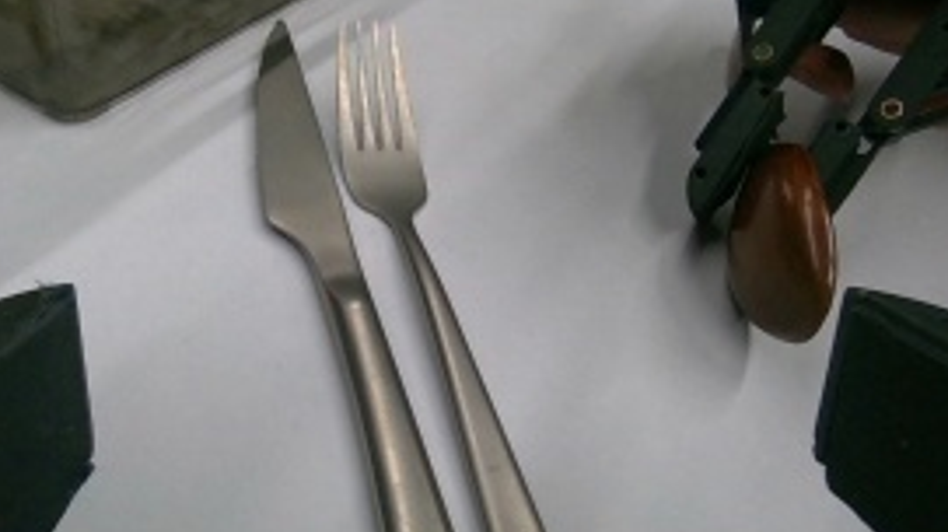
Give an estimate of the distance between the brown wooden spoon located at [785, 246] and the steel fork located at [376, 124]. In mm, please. 122mm
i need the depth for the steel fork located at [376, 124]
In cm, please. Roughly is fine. 24cm
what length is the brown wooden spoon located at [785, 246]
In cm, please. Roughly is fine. 5cm
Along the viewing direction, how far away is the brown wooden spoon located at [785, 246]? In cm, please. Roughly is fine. 18cm
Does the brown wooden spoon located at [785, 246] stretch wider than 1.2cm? yes
